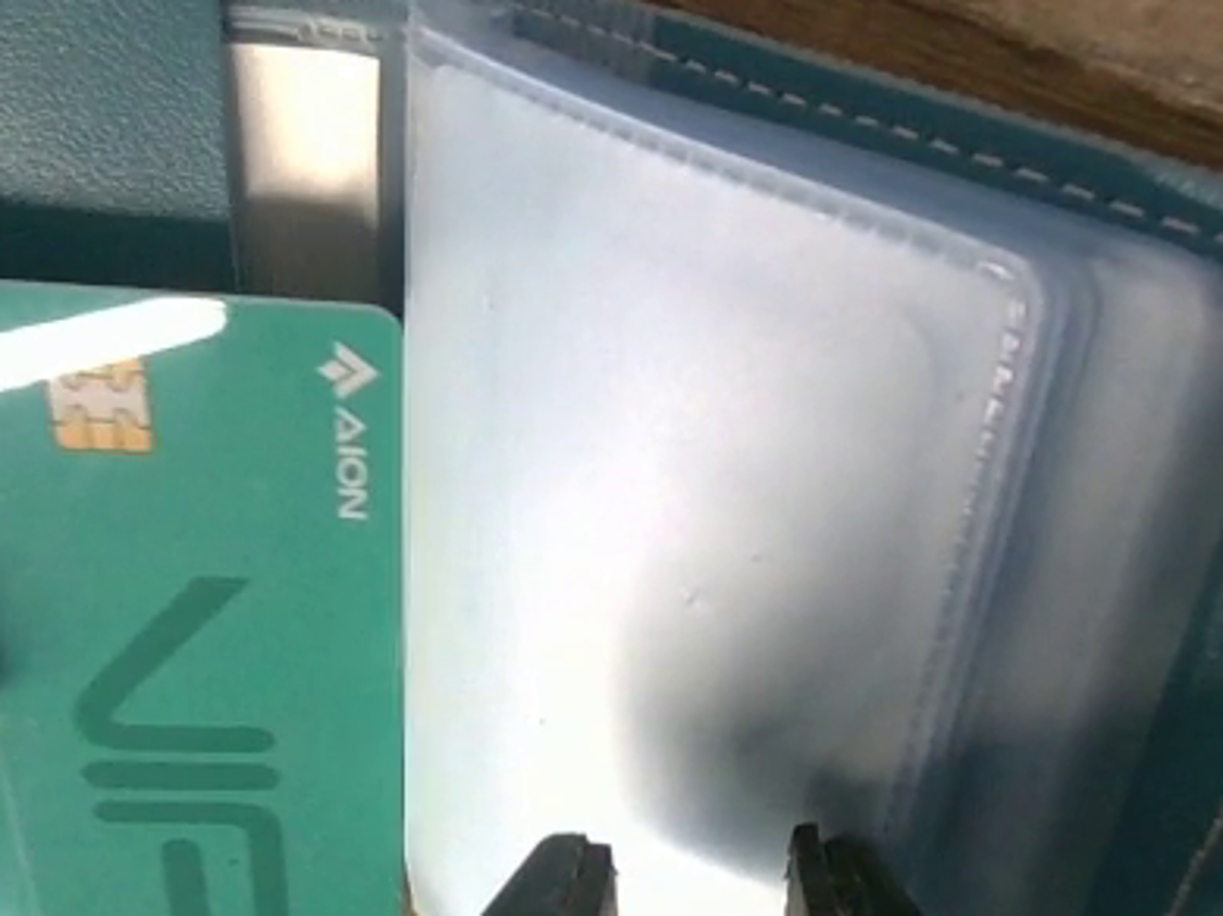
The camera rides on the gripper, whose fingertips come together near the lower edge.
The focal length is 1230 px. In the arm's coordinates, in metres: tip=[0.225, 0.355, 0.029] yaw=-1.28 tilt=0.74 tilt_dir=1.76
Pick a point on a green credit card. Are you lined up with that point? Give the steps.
Green credit card: at (148, 484)
Where the gripper would land if lowered straight down: (747, 876)
Offset right in the picture ≈ -0.056 m
Offset up in the picture ≈ 0.025 m
Picture right, in the arm's axes = (cos(yaw), sin(yaw)) = (cos(-1.28), sin(-1.28)) = (0.287, -0.958)
Picture up, in the arm's axes = (-sin(yaw), cos(yaw)) = (0.958, 0.287)
Move = offset right × picture right + offset up × picture up = -0.056 × (0.287, -0.958) + 0.025 × (0.958, 0.287) = (0.008, 0.061) m
Target = tip + move = (0.225, 0.355) + (0.008, 0.061) = (0.233, 0.416) m
Length of the move = √(0.008² + 0.061²) = 0.062 m
Lined up (within 0.02 m)? 0.062 ≥ 0.02, so no
